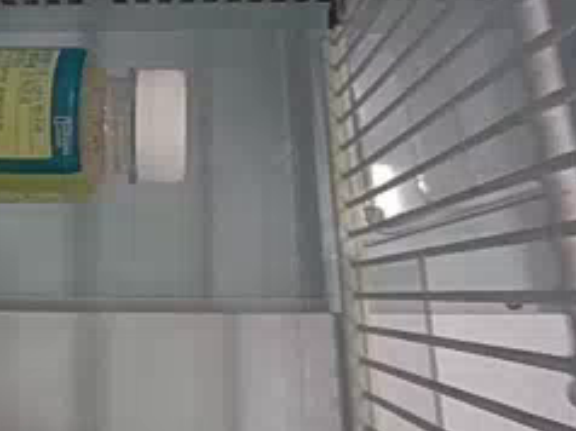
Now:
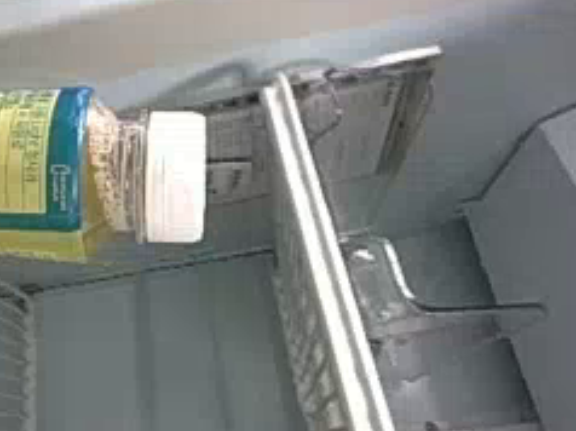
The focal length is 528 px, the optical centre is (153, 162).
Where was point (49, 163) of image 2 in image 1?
moved
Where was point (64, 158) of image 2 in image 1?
moved
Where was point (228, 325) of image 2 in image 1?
[232, 113]
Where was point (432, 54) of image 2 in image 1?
out of view
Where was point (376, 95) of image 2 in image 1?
out of view
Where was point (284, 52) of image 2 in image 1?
out of view
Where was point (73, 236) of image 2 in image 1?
moved
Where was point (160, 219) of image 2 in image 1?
moved
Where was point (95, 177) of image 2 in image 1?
moved
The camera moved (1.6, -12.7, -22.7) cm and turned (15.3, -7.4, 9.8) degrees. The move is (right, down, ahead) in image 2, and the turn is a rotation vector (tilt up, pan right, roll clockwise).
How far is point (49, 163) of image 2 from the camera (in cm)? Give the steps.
Match in image 1: it moved, so can't triangulate
Estimated depth ≈ 13.3 cm
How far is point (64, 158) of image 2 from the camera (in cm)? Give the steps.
Match in image 1: it moved, so can't triangulate
Estimated depth ≈ 13.2 cm
